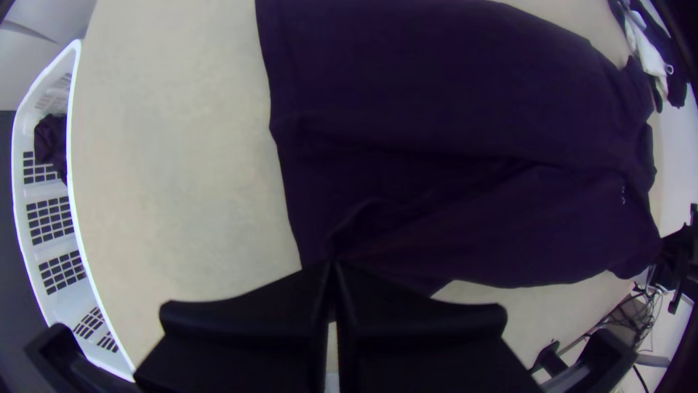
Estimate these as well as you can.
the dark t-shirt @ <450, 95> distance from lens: 151 mm
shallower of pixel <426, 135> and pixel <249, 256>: Pixel <426, 135>
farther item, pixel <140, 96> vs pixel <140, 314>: Pixel <140, 314>
